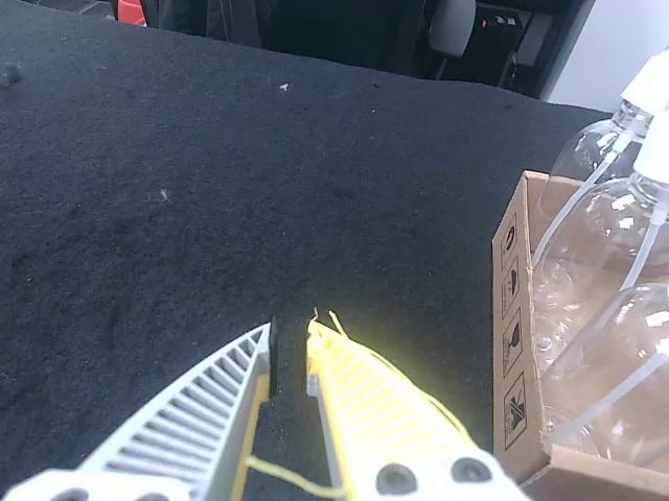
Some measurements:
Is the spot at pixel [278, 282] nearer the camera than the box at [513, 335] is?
Nope.
